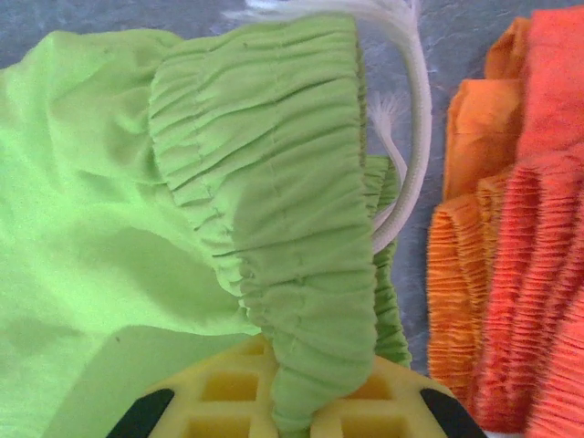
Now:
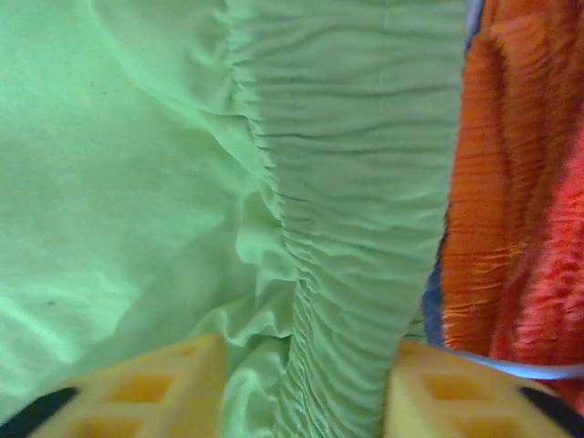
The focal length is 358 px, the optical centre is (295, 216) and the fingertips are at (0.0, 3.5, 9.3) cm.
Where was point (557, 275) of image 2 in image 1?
[498, 365]
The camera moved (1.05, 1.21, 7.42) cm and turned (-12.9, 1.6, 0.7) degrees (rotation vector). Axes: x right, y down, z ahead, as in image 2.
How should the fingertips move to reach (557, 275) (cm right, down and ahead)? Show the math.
Match in image 1: (498, 365)
Lens distortion: small
Corrected for the turn = (498, 365) rotated by (12.9, -1.6, -0.7) degrees = (474, 274)
Parallax in x = 474 - 557 = -83 px
Pixels from centre = 474 - 295 = 179 px
Depth = (focal length * move right - pixels from centre * move ahead) / parallax = (358 * 1.05 - 179 * 7.42) / (-83) = (375.9 - 1328.18) / (-83) = -952.28 / (-83) = 11.5 cm
Right of the camera = (x - centre x) * depth / focal length = (557 - 295) * 11.5 / 358 = 8.4 cm
Down from the camera = (y - centre y) * depth / focal length = (275 - 216) * 11.5 / 358 = 1.9 cm
From the fingertips = (right, down, depth) - fingertips = (8.4, 1.9, 11.5) - (0.0, 3.5, 9.3) = (8.4, -1.6, 2.2) cm
Is that point where the fingertips would close? no
